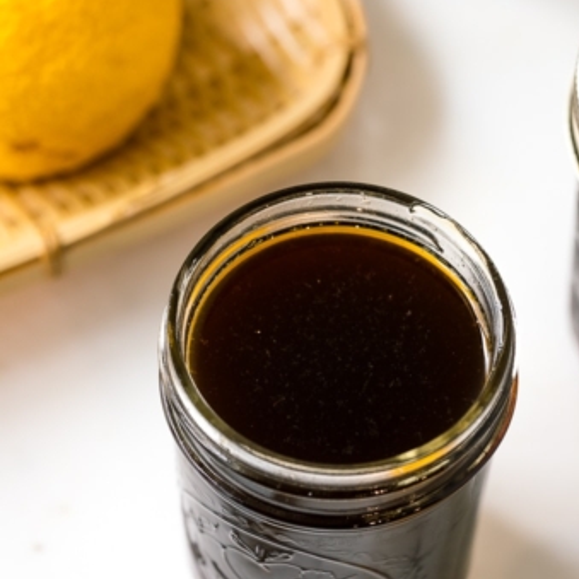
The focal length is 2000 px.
- Tell me how far into the scene the jar neck @ (x=321, y=479) sits, measured from the camera.
- approximately 37.7 cm
- Estimate how far from the lens the glass mason jar filled with sauce @ (x=335, y=417) is.
- approximately 40.1 cm
- Can you tell if the dark glass jar @ (x=332, y=516) is more than 80 cm away from the camera?
- no
- please estimate depth for the dark brown sauce @ (x=339, y=349)
- approximately 40.9 cm
